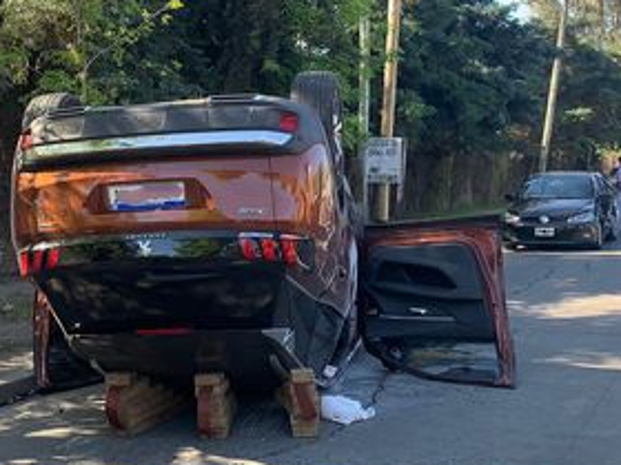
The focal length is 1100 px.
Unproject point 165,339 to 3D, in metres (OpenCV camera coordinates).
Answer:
(-0.79, 0.59, 5.96)

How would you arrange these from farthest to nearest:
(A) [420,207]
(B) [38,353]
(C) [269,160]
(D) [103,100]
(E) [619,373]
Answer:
(A) [420,207]
(D) [103,100]
(E) [619,373]
(B) [38,353]
(C) [269,160]

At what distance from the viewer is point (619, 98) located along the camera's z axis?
46.5m

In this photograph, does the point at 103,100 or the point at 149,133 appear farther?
the point at 103,100

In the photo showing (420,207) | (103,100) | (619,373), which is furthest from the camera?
(420,207)

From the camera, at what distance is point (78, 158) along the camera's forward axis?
225 inches

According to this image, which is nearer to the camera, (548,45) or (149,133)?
(149,133)

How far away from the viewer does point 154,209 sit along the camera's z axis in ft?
18.5

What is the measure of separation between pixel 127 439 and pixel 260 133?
210cm

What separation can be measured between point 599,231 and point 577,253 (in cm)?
102

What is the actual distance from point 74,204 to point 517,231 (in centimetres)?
1602

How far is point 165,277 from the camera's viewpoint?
224 inches

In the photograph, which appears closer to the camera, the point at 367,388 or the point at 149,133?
the point at 149,133

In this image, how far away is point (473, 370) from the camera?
815 centimetres

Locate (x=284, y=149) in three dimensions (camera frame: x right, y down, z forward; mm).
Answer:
(-133, -428, 5673)

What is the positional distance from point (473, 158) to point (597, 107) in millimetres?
9757

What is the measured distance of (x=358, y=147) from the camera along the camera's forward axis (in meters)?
22.4

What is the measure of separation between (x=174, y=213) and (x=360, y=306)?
303cm

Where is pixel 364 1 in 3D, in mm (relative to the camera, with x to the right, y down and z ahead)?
(907, -3920, 18744)

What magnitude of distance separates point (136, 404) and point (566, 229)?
49.5 feet

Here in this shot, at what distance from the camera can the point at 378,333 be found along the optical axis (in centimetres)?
836

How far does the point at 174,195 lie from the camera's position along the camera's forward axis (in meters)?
5.64

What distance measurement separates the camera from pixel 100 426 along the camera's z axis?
6.84 metres
